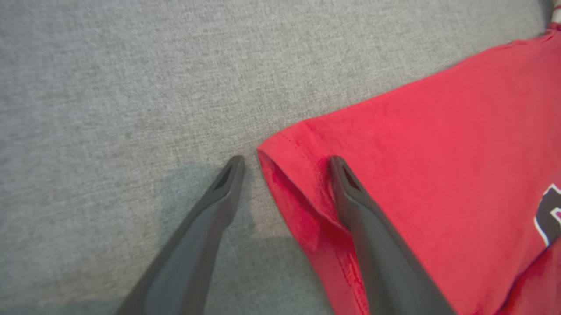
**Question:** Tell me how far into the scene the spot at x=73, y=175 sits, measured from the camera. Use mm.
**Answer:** 77 millimetres, roughly.

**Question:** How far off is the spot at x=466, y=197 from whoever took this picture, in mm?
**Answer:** Depth: 115 millimetres.

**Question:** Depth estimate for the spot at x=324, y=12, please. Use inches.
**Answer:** The camera is 4.3 inches from the spot at x=324, y=12.

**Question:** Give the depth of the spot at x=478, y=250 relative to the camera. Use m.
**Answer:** Approximately 0.115 metres.

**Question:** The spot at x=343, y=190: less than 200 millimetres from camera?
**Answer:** yep

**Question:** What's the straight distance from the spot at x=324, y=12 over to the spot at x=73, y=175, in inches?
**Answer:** Somewhere around 5.2 inches.

